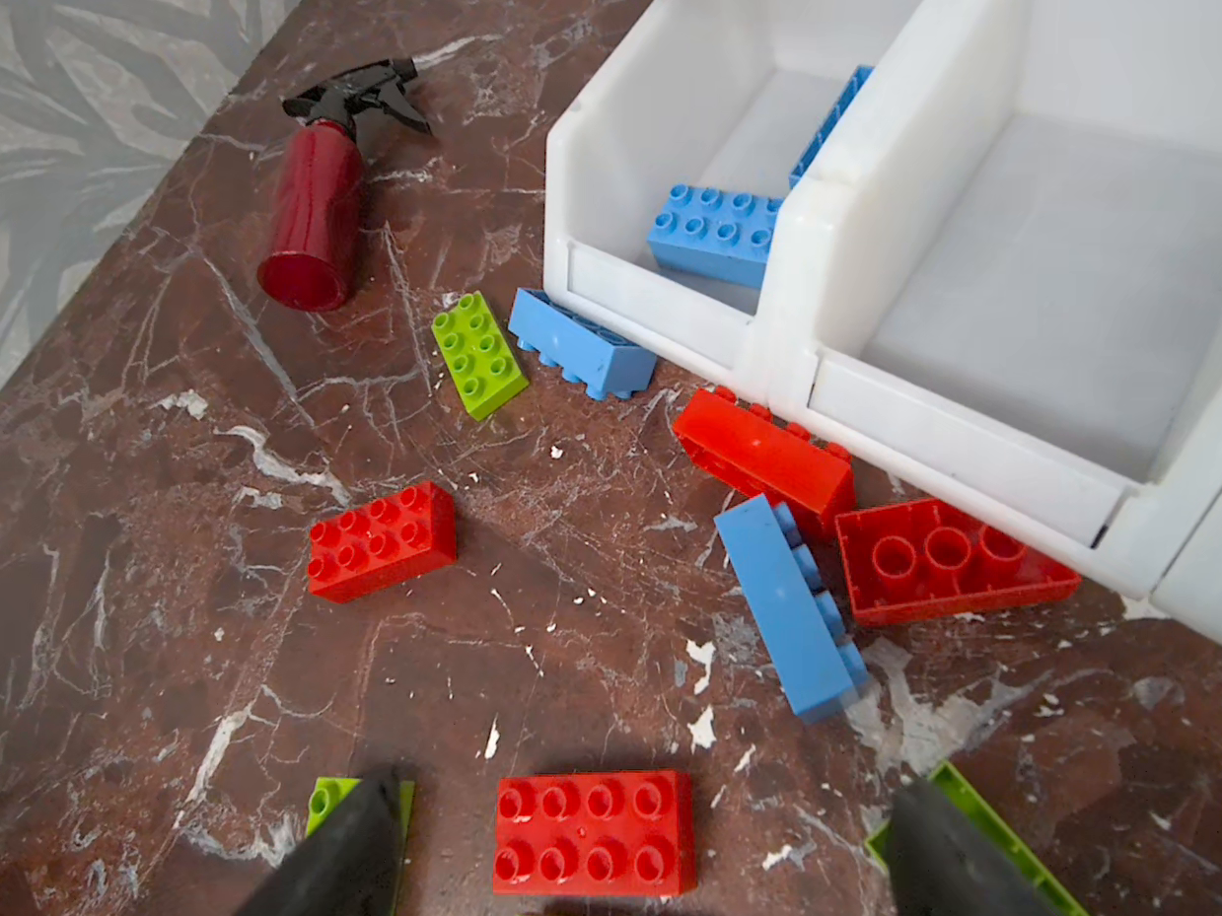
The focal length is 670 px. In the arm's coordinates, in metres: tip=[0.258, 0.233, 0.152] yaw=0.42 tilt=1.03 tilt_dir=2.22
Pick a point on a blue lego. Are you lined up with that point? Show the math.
Blue lego: at (800, 623)
Spot straight below the gripper: (787, 823)
Gap right in the image ≈ 0.014 m
Gap up in the image ≈ 0.049 m
Image right, in the arm's axes = (cos(yaw), sin(yaw)) = (cos(0.42), sin(0.42)) = (0.913, 0.408)
Image up, in the arm's axes = (-sin(yaw), cos(yaw)) = (-0.408, 0.913)
Move = gap right * image right + gap up * image up = 0.014 * (0.913, 0.408) + 0.049 * (-0.408, 0.913) = (-0.007, 0.050) m
Goal = tip + move = (0.258, 0.233) + (-0.007, 0.050) = (0.251, 0.283) m
Distance to move = sqrt((-0.007)^2 + 0.050^2) = 0.050 m
Lined up (within 0.02 m)? 0.050 >= 0.02, so no
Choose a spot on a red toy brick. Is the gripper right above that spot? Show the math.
Red toy brick: at (379, 544)
Spot straight below the gripper: (787, 823)
Gap right in the image ≈ -0.161 m
Gap up in the image ≈ 0.101 m
Image right, in the arm's axes = (cos(yaw), sin(yaw)) = (cos(0.42), sin(0.42)) = (0.913, 0.408)
Image up, in the arm's axes = (-sin(yaw), cos(yaw)) = (-0.408, 0.913)
Move = gap right * image right + gap up * image up = -0.161 * (0.913, 0.408) + 0.101 * (-0.408, 0.913) = (-0.188, 0.027) m
Goal = tip + move = (0.258, 0.233) + (-0.188, 0.027) = (0.070, 0.260) m
Distance to move = sqrt((-0.188)^2 + 0.027^2) = 0.190 m
Lined up (within 0.02 m)? 0.190 >= 0.02, so no
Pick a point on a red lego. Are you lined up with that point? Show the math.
Red lego: at (590, 832)
Spot straight below the gripper: (787, 823)
Gap right in the image ≈ -0.060 m
Gap up in the image ≈ -0.002 m
Image right, in the arm's axes = (cos(yaw), sin(yaw)) = (cos(0.42), sin(0.42)) = (0.913, 0.408)
Image up, in the arm's axes = (-sin(yaw), cos(yaw)) = (-0.408, 0.913)
Move = gap right * image right + gap up * image up = -0.060 * (0.913, 0.408) + (-0.002) * (-0.408, 0.913) = (-0.054, -0.026) m
Goal = tip + move = (0.258, 0.233) + (-0.054, -0.026) = (0.204, 0.207) m
Distance to move = sqrt((-0.054)^2 + (-0.026)^2) = 0.060 m
Lined up (within 0.02 m)? 0.060 >= 0.02, so no
